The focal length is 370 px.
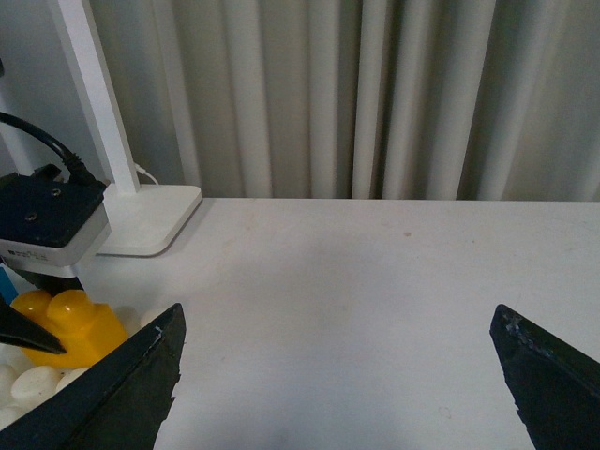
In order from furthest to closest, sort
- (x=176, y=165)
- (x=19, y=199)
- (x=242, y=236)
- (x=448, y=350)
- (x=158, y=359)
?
(x=176, y=165)
(x=242, y=236)
(x=448, y=350)
(x=19, y=199)
(x=158, y=359)

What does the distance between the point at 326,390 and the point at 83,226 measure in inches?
7.93

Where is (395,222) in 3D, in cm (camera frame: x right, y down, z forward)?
(12.4, -0.9, 49.1)

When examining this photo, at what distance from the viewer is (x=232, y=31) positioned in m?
0.480

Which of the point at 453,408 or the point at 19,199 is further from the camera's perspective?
the point at 453,408

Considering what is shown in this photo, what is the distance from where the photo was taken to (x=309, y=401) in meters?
0.272

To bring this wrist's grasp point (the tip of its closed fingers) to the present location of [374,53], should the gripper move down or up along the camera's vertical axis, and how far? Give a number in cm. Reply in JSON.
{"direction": "up", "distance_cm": 24.3}

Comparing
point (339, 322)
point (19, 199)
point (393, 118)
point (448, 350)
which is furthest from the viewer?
point (393, 118)

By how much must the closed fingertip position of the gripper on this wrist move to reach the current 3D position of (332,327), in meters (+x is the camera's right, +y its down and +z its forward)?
(0.021, 0.065, 0.233)

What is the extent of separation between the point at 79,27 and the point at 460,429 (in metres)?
0.534

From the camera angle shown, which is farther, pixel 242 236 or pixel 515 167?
pixel 515 167

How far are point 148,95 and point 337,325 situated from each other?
0.448m

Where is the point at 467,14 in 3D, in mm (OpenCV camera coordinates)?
(194, -250, 429)

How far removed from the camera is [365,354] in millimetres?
306

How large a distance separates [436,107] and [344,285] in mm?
292

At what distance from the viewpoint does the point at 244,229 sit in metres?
0.481

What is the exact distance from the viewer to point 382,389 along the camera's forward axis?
0.279 m

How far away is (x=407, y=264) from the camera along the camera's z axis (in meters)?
0.411

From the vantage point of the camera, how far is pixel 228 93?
0.543m

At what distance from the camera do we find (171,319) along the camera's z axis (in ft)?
0.297

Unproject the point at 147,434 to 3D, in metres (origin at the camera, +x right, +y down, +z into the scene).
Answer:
(-0.034, 0.045, 0.082)

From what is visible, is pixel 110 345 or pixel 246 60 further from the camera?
pixel 246 60

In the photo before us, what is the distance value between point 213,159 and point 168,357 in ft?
1.779

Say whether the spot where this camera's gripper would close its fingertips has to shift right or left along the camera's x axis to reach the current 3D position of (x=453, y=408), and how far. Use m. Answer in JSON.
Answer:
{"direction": "right", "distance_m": 0.101}

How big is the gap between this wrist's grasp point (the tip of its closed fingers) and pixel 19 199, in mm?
216

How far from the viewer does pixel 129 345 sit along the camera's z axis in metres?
0.081

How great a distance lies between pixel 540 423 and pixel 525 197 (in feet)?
1.934
